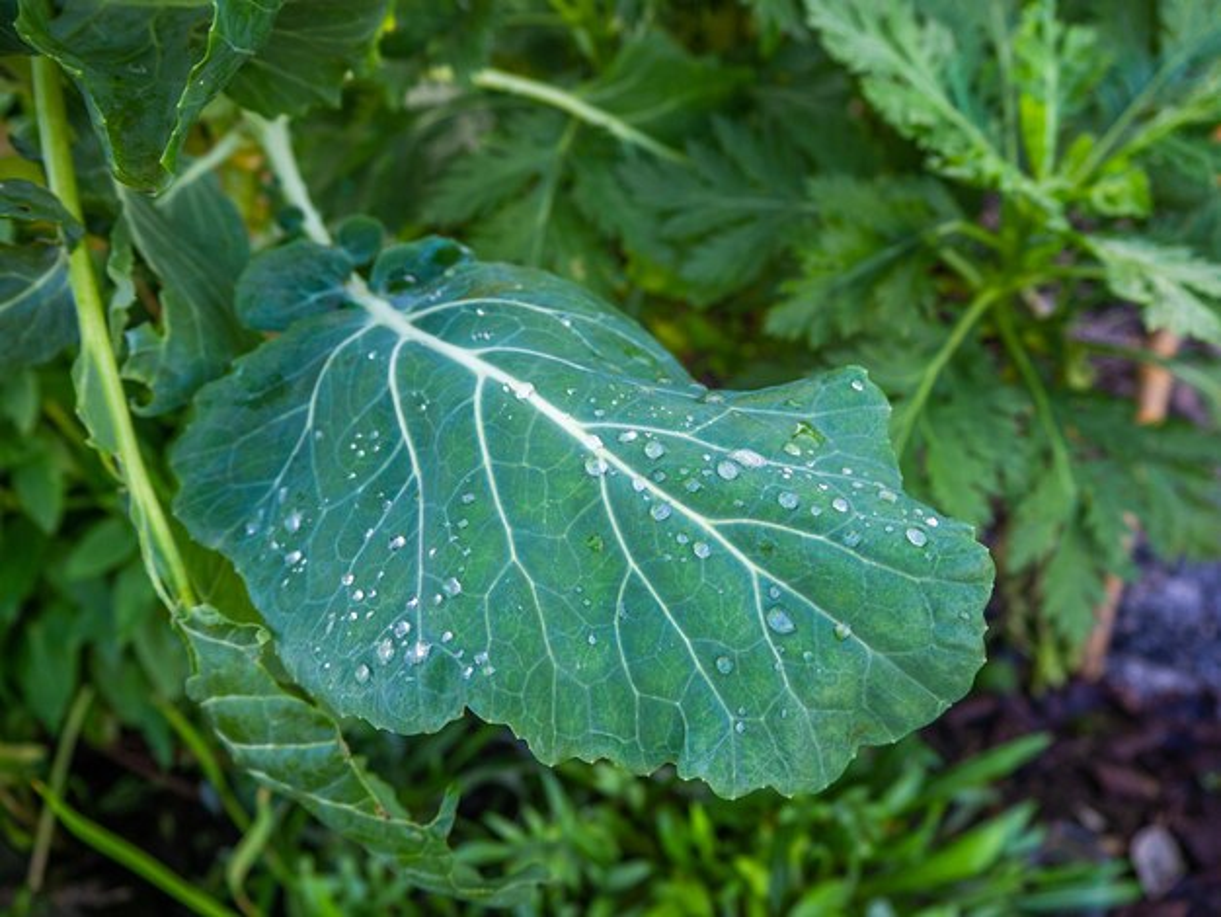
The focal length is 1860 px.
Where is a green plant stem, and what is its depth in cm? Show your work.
Location: (100, 342)
Opposite edges: (34, 61), (170, 607)
Size in pixels = √((170 - 34)² + (607 - 61)²) = 563 px
Real size ≈ 13.4 cm
Depth = focal length · real size / size in pixels = 1860 · 13.4 / 563 = 44.3 cm
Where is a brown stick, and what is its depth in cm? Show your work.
Location: (1147, 416)
Opposite edges: (1093, 677), (1167, 334)
Size in pixels = √((1167 - 1093)² + (677 - 334)²) = 351 px
Real size ≈ 16.5 cm
Depth = focal length · real size / size in pixels = 1860 · 16.5 / 351 = 87.4 cm
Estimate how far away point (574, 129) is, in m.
0.657
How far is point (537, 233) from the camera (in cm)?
63.1
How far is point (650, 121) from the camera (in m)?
0.659
